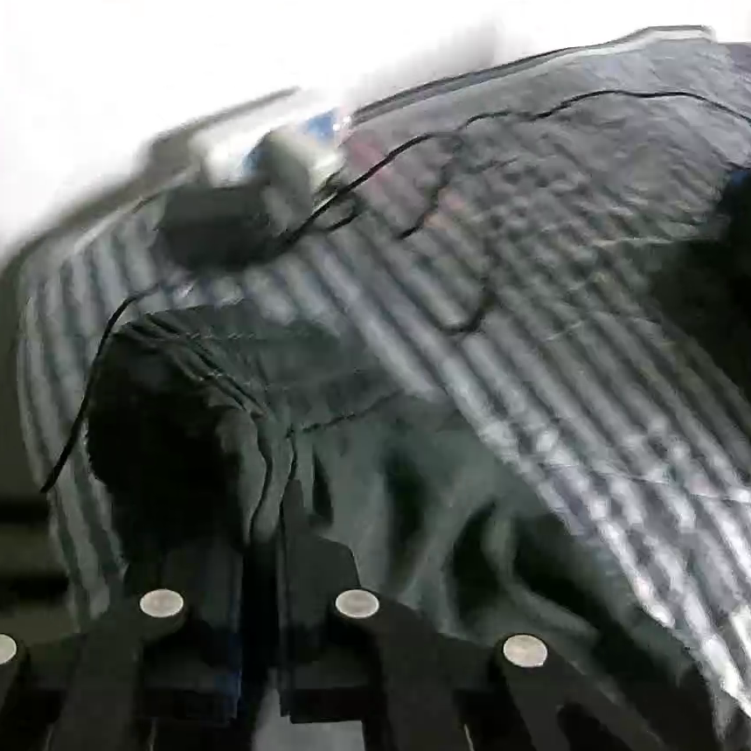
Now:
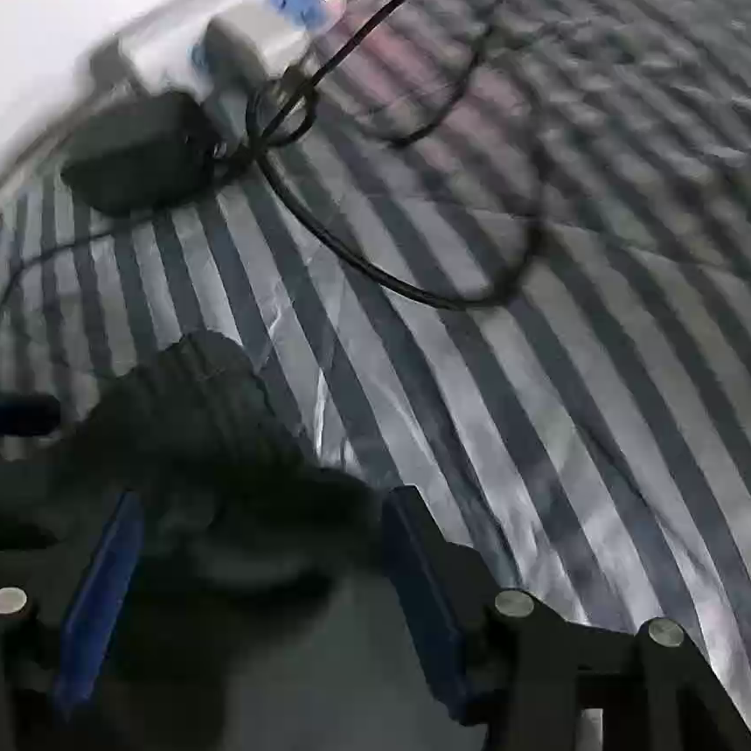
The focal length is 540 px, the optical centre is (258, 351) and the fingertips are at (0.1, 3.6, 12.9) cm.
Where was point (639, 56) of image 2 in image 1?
[549, 181]
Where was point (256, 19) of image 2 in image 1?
[302, 143]
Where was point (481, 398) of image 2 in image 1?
[465, 382]
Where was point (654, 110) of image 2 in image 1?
[558, 217]
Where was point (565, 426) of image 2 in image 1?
[513, 395]
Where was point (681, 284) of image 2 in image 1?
[575, 319]
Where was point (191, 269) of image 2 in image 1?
[265, 310]
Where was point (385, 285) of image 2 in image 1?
[400, 322]
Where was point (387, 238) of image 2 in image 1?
[400, 293]
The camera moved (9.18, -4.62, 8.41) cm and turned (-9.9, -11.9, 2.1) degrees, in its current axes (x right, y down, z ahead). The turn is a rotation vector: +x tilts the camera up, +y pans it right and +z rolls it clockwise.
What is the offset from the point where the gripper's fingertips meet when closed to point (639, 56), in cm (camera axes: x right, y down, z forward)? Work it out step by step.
Match in image 1: (549, 181)
Lens distortion: too large to triangulate
Depth by eye ~ 17.1 cm
Right of the camera ~ 17.3 cm
Down from the camera ~ -13.4 cm
From the fingertips = (right, down, depth) - fingertips = (17.3, -13.4, 17.1) - (0.1, 3.6, 12.9) = (17.2, -17.0, 4.2) cm
Between the fingers? no
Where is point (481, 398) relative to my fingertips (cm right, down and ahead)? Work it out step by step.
Match in image 1: (465, 382)
Lens distortion: small
Corrected for the turn = (465, 382) rotated by (9.9, 11.9, -2.1) degrees = (609, 275)
Disparity in x = 609 - 481 = 128 px
Pixels from centre = 609 - 258 = 351 px
Depth = (focal length * move right - pixels from centre * move ahead) / disparity = (540 * 9.18 - 351 * 8.41) / 128 = (4957.2 - 2951.91) / 128 = 2005.29 / 128 = 15.7 cm
Right of the camera ~ 6.9 cm
Down from the camera ~ 1.5 cm
From the fingertips = (right, down, depth) - fingertips = (6.9, 1.5, 15.7) - (0.1, 3.6, 12.9) = (6.8, -2.1, 2.8) cm
Between the fingers? no
